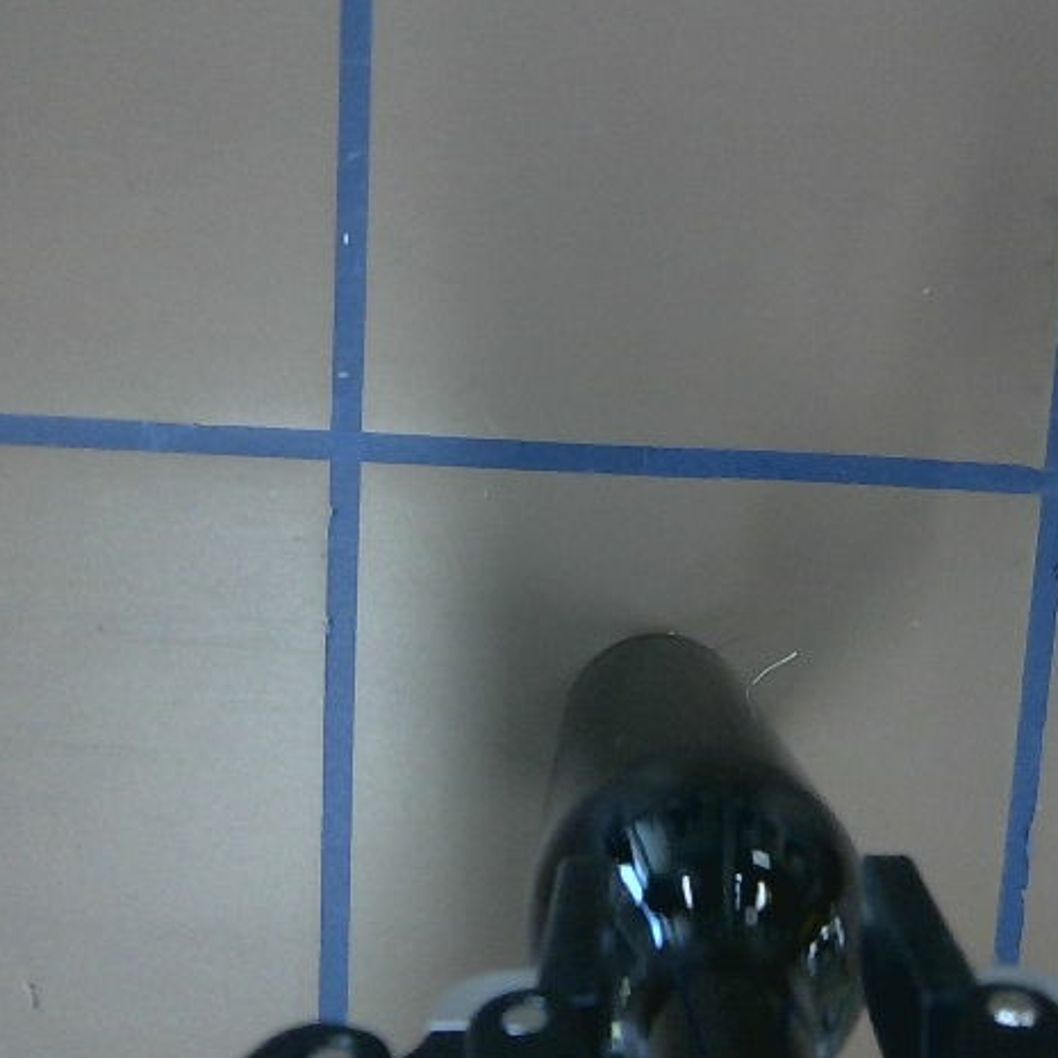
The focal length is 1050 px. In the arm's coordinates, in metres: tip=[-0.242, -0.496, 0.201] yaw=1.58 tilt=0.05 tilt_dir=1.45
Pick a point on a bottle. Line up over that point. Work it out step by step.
Bottle: pixel (683, 838)
Spot straight below the gripper: (714, 841)
Offset right in the image ≈ -0.005 m
Offset up in the image ≈ 0.000 m
Image right, in the arm's axes = (cos(yaw), sin(yaw)) = (cos(1.58), sin(1.58)) = (-0.009, 1.000)
Image up, in the arm's axes = (-sin(yaw), cos(yaw)) = (-1.000, -0.009)
Move = offset right × image right + offset up × image up = -0.005 × (-0.009, 1.000) + 0.000 × (-1.000, -0.009) = (0.000, -0.005) m
Goal = tip + move = (-0.242, -0.496) + (0.000, -0.005) = (-0.242, -0.501) m
Length of the move = √(0.000² + (-0.005)²) = 0.005 m
Already lined up (within 0.02 m)? 0.005 < 0.02, so yes
